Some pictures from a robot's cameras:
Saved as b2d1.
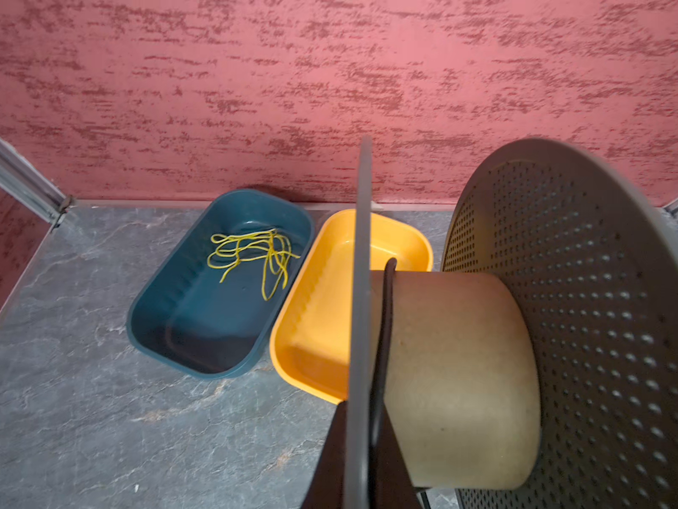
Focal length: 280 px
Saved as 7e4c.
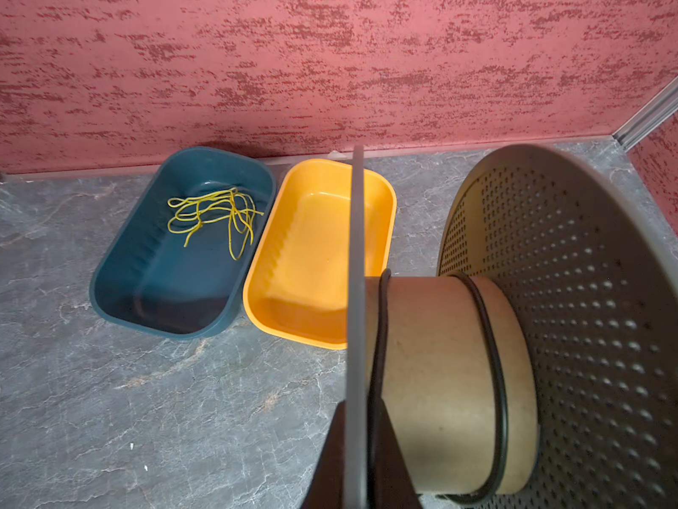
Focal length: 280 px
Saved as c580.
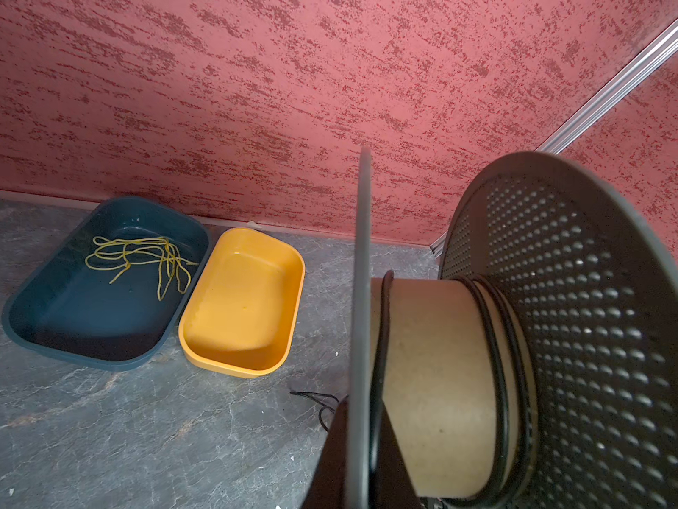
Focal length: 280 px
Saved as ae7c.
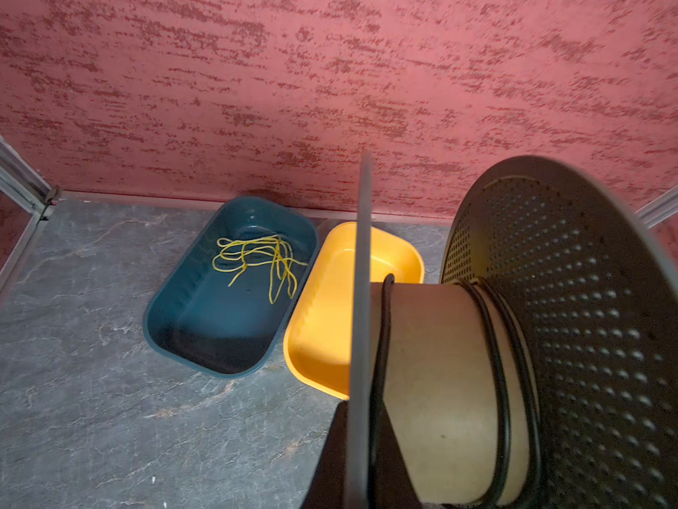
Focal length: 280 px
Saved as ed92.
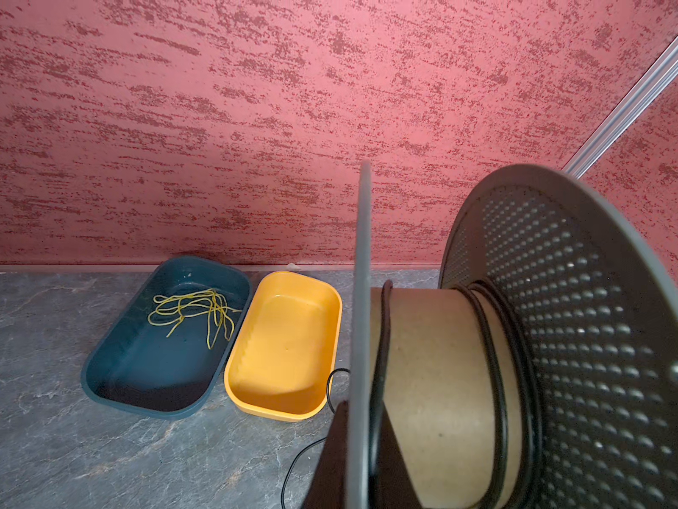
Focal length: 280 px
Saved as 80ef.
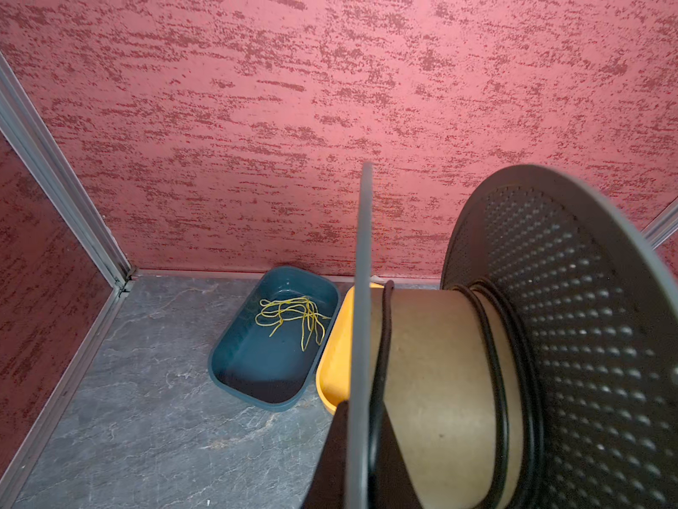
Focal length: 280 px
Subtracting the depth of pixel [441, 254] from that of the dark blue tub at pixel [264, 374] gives -143 mm.
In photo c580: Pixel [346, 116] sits 504 mm from the camera.
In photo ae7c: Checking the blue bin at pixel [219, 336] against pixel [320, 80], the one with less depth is pixel [320, 80].
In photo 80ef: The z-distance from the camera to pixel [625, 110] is 431 mm.
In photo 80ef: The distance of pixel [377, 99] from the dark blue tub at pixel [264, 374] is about 464 mm.
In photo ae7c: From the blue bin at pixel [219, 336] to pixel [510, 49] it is 512 mm.
